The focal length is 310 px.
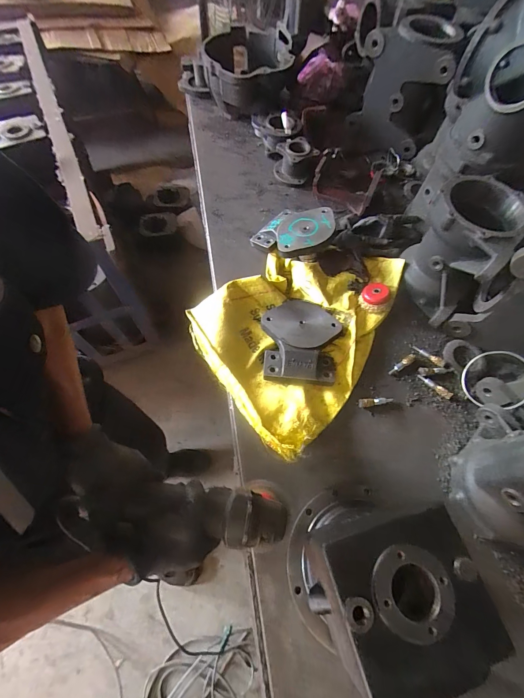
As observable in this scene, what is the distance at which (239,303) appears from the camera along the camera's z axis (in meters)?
0.70

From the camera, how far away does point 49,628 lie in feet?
3.11

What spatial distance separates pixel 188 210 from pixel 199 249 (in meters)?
0.22

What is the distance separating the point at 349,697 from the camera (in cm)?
42.9

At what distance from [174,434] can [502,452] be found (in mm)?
1049

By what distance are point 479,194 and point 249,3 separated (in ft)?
5.15

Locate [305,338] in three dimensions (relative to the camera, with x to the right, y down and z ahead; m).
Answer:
(0.090, -0.021, 0.642)

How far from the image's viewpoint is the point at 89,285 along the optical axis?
943 millimetres

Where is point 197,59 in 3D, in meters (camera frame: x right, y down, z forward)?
(-0.210, -0.939, 1.012)

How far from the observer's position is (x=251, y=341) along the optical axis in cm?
67.0

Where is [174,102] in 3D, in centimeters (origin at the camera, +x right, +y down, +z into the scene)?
(-48.7, -138.3, 174.6)

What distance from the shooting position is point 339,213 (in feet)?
2.77

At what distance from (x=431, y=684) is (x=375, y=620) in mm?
71

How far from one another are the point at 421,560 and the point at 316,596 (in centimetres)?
14.2

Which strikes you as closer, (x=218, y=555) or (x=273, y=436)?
(x=273, y=436)

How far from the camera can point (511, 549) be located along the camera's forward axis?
20.03 inches

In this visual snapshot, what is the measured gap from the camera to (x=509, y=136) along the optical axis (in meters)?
0.55

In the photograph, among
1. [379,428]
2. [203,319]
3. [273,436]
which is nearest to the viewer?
[273,436]

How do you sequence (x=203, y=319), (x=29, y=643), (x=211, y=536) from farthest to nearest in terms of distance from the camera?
(x=29, y=643) → (x=203, y=319) → (x=211, y=536)

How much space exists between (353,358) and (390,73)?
2.373 ft

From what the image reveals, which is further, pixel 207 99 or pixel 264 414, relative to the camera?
pixel 207 99

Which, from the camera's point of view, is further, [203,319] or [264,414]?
[203,319]

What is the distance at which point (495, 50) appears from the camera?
19.01 inches
